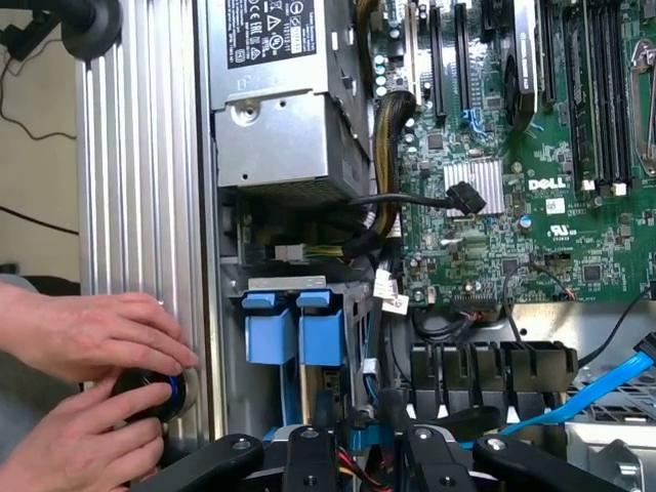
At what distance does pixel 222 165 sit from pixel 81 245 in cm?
31.5

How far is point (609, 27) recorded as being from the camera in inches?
11.85

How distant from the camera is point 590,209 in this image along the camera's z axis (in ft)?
1.015

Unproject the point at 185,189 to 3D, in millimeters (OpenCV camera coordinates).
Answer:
(-149, -65, 422)

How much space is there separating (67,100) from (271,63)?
1638 mm

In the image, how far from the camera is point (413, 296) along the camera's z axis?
1.113 feet

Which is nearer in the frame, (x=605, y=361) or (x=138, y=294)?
(x=605, y=361)

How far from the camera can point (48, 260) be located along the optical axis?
4.919 ft

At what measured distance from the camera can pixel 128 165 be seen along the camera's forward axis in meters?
0.438

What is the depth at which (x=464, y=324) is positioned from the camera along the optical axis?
1.040 ft

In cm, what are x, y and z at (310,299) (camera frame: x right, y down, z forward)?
(-0.9, 2.6, 21.3)

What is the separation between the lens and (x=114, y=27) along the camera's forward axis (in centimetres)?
43.8

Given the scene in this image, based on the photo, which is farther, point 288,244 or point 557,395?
point 288,244

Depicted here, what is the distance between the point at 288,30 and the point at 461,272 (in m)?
0.222

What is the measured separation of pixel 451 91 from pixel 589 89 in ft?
0.326

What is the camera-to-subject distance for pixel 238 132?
8.65 inches

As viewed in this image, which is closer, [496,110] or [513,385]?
[513,385]

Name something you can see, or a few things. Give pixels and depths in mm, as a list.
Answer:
- case wall (144, 183): 433 mm
- case floor (600, 322): 321 mm
- round black knob (146, 380): 368 mm
